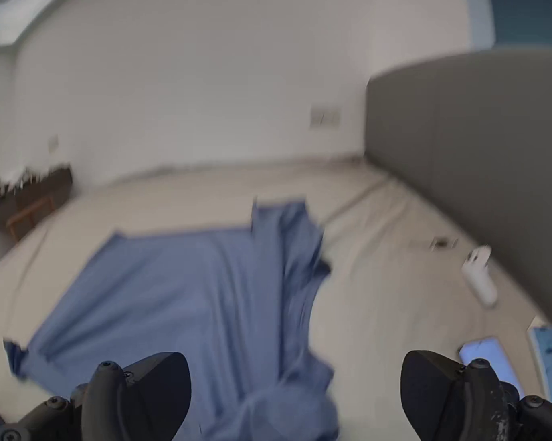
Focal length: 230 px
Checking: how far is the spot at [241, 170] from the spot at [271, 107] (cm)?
43.9

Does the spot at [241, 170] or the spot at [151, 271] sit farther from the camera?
spot at [241, 170]

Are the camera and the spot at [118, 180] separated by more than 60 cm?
yes

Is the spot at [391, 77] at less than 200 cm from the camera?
yes

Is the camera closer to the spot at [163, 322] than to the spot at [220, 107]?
yes

